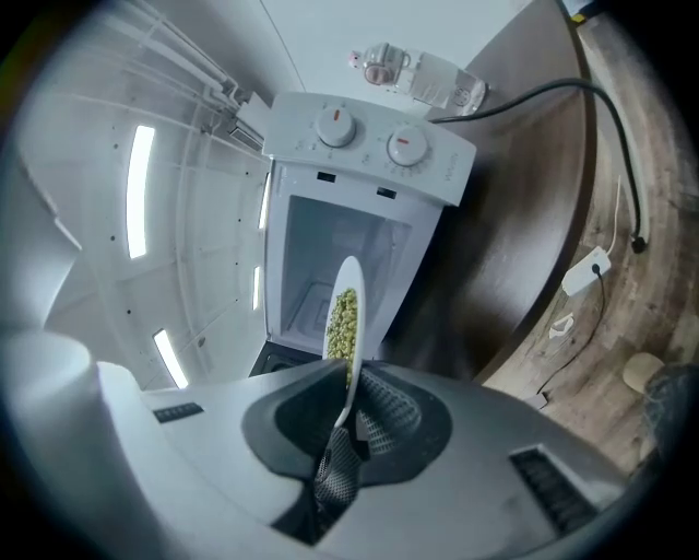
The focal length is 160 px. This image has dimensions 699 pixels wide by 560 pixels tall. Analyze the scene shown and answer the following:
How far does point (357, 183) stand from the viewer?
190 mm

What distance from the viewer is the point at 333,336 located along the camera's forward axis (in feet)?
0.479

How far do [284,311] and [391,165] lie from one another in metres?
0.300

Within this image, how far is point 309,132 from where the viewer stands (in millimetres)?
139

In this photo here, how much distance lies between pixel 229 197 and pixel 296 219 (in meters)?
3.689

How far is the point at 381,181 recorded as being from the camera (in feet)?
0.577

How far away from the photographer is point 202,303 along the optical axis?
2.664 metres

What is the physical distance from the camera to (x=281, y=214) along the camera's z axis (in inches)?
8.36

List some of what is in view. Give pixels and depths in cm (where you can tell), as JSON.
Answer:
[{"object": "black cable", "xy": [620, 129]}, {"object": "plate", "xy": [343, 324], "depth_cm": 13.5}]

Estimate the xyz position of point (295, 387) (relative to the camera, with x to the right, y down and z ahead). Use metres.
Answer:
(-0.025, 0.049, 0.063)

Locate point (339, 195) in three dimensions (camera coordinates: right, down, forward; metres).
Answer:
(-0.016, -0.106, 0.199)

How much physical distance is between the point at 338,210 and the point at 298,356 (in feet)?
1.266

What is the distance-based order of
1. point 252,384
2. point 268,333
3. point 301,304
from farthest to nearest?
point 301,304, point 268,333, point 252,384

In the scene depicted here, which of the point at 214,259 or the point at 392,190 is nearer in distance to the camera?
the point at 392,190

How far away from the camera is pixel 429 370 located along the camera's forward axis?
174 mm

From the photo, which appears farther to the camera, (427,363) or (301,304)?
(301,304)

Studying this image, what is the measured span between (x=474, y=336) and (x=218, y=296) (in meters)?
4.369

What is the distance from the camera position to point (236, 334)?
3.867 m
